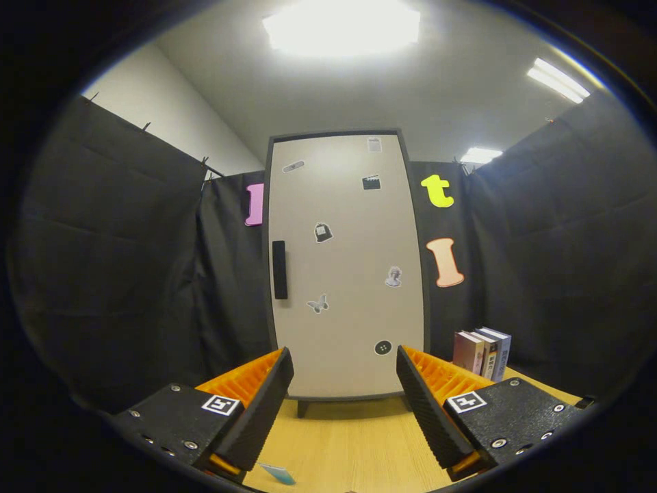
Of the spot at (365, 114) and the tall pale cabinet @ (345, 267), the camera is farther from the spot at (365, 114).
Between the black vertical handle @ (279, 270) and the spot at (486, 168), the one closer to the camera is the black vertical handle @ (279, 270).
The spot at (397, 216) sits 0.492 m from the camera.
Of the spot at (341, 149) and the spot at (513, 293), the one with the larger depth is the spot at (513, 293).
Relative to the camera, the spot at (491, 211) sits at a depth of 1.008 m.
From the tall pale cabinet @ (345, 267) to the black vertical handle @ (279, 270) it is 0.146 m.
The depth of the spot at (265, 244) is 0.510 m.
